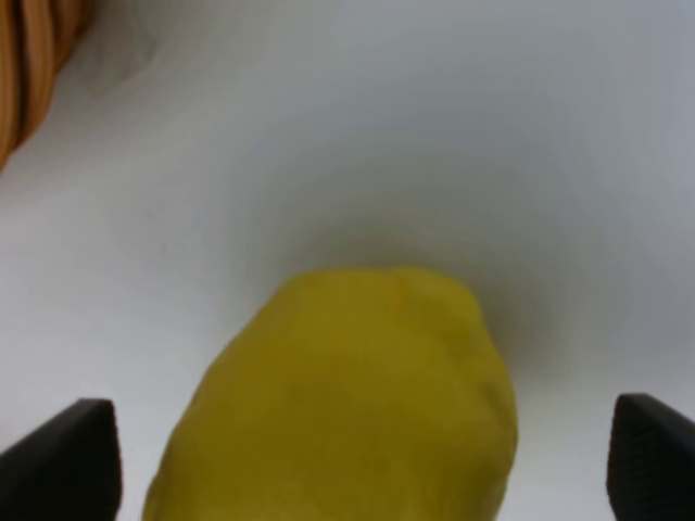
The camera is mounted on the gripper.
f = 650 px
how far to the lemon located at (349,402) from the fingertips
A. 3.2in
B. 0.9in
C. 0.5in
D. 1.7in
B.
